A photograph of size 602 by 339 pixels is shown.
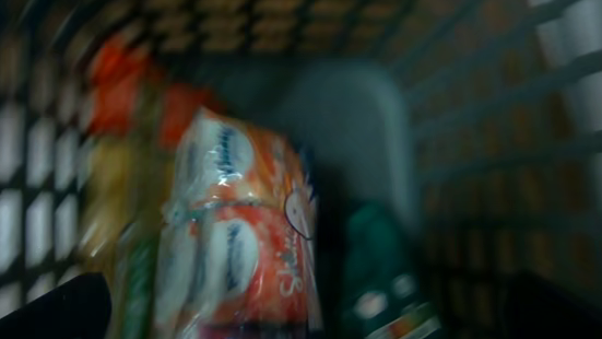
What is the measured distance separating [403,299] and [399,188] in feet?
0.313

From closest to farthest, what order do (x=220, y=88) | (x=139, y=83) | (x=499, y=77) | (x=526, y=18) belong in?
1. (x=526, y=18)
2. (x=499, y=77)
3. (x=139, y=83)
4. (x=220, y=88)

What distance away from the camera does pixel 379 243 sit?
0.224 m

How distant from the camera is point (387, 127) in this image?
0.949 ft

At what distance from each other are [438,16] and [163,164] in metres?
0.196

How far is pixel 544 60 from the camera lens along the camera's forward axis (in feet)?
0.592

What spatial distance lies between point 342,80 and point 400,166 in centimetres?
8.5

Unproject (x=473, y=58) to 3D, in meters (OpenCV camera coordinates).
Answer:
(0.110, -0.070, 0.221)

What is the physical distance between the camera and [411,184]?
281 millimetres

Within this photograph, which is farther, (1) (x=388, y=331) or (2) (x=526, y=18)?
(1) (x=388, y=331)

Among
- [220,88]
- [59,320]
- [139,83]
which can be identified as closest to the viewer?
[59,320]

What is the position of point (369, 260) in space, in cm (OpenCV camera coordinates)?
(4.4, 5.7, 22.1)

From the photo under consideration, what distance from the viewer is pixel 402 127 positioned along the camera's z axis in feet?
0.936

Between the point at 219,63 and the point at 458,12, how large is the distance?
17.0 cm

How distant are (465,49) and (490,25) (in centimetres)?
2.2

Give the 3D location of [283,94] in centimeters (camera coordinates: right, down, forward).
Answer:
(-1.3, -5.9, 28.1)

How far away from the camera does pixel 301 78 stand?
28.4 cm

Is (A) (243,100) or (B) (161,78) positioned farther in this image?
(A) (243,100)

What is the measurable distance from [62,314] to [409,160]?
25.0 cm

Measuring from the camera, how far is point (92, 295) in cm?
8.8

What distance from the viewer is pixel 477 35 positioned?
212 mm

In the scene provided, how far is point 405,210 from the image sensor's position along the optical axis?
28.0 cm

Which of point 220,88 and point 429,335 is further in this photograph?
point 220,88
